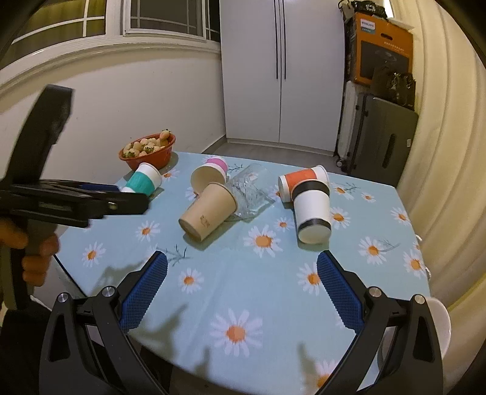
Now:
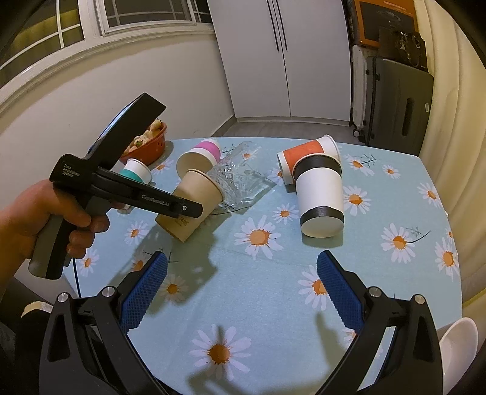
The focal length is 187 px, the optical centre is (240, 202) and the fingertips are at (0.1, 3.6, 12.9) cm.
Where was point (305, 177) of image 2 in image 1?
[302, 196]
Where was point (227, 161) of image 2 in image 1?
[240, 178]
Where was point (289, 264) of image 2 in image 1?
[289, 262]
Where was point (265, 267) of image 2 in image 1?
[269, 264]
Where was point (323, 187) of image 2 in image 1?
[316, 205]
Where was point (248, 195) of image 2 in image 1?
[254, 208]
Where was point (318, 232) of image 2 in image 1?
[311, 239]
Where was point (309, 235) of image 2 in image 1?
[303, 241]
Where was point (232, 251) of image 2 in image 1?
[242, 250]
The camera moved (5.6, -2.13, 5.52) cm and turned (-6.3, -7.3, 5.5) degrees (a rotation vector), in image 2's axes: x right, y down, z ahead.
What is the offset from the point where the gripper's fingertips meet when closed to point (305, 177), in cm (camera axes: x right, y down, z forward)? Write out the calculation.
Match in image 1: (302, 196)
Lens distortion: small
Corrected for the turn = (302, 196) rotated by (6.3, 7.3, -5.5) degrees = (329, 167)
Shift in x = 329 - 305 = 24 px
Pixels from centre = 329 - 240 = 89 px
Depth = (focal length * move right - pixels from centre * move ahead) / shift = (187 * 5.6 - 89 * 5.52) / 24 = (1047.2 - 491.28) / 24 = 555.92 / 24 = 23.2 cm
Right of the camera ~ 8.4 cm
Down from the camera ~ -3.3 cm
Offset = (right, down, depth) - fingertips = (8.4, -3.3, 23.2) - (0.1, 3.6, 12.9) = (8.3, -6.9, 10.3) cm
Between the fingers? no
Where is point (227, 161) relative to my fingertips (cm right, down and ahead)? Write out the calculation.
Match in image 1: (240, 178)
Lens distortion: small
Corrected for the turn = (240, 178) rotated by (6.3, 7.3, -5.5) degrees = (261, 155)
Shift in x = 261 - 227 = 34 px
Pixels from centre = 261 - 240 = 21 px
Depth = (focal length * move right - pixels from centre * move ahead) / shift = (187 * 5.6 - 21 * 5.52) / 34 = (1047.2 - 115.92) / 34 = 931.28 / 34 = 27.4 cm
Right of the camera = (x - centre x) * depth / focal length = (227 - 240) * 27.4 / 187 = -1.9 cm
Down from the camera = (y - centre y) * depth / focal length = (161 - 202) * 27.4 / 187 = -6.0 cm
Offset = (right, down, depth) - fingertips = (-1.9, -6.0, 27.4) - (0.1, 3.6, 12.9) = (-2.0, -9.6, 14.5) cm
Between the fingers? no
